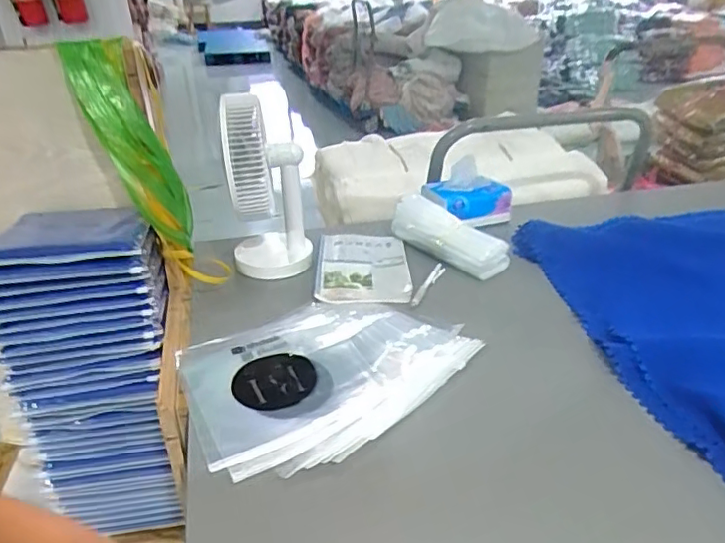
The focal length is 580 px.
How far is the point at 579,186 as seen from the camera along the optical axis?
1380 millimetres

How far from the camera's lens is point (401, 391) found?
2.058 feet

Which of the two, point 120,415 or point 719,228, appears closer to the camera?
point 120,415

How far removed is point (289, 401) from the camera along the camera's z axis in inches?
25.44

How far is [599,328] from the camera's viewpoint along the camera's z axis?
734 millimetres

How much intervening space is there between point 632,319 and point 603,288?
0.289ft

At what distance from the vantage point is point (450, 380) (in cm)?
66.3

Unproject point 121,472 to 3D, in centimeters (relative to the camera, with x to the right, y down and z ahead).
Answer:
(-33.2, 27.8, 80.2)

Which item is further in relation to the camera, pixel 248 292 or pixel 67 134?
pixel 248 292

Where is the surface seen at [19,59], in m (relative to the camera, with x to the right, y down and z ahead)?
(-0.369, -0.228, 0.625)

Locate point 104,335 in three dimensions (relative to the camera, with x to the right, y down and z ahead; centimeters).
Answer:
(-31.2, 7.8, 70.3)

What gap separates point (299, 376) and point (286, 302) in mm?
222

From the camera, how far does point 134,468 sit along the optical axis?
2.635 feet

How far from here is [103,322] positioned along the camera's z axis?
0.70 metres

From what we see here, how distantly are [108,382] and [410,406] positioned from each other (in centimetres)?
38.8

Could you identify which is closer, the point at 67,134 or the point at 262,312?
the point at 67,134

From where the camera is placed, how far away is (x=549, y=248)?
3.072 feet

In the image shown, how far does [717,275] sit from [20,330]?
0.93m

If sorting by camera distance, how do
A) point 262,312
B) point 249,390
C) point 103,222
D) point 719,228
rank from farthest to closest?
1. point 719,228
2. point 262,312
3. point 103,222
4. point 249,390

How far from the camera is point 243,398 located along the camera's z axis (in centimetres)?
65.7

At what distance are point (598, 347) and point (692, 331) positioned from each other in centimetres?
12.1

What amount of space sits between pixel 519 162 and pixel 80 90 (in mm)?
1194

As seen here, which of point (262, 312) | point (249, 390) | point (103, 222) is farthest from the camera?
point (262, 312)
